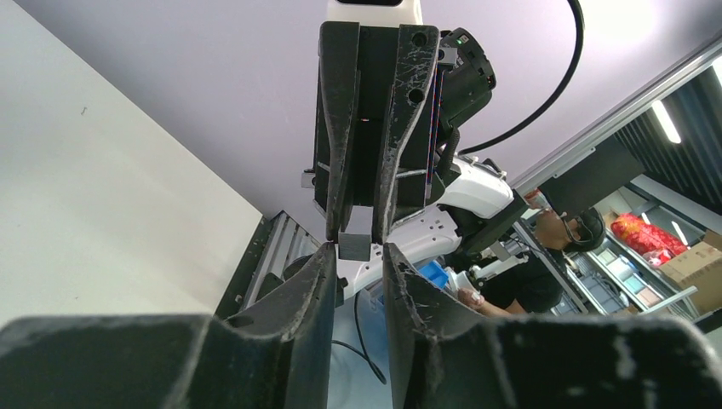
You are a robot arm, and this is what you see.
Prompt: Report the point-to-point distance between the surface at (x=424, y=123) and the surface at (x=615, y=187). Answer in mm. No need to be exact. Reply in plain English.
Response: The surface at (x=424, y=123) and the surface at (x=615, y=187) are 871 mm apart.

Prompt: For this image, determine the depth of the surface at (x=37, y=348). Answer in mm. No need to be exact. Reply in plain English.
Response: Looking through the camera, the surface at (x=37, y=348) is about 32 mm away.

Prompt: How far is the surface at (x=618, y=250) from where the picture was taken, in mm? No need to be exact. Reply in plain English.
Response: The estimated depth of the surface at (x=618, y=250) from the camera is 3647 mm.

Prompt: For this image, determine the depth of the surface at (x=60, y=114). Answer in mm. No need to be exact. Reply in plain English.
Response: Relative to the camera, the surface at (x=60, y=114) sits at a depth of 510 mm.

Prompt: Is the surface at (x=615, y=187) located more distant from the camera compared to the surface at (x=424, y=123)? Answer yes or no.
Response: Yes.

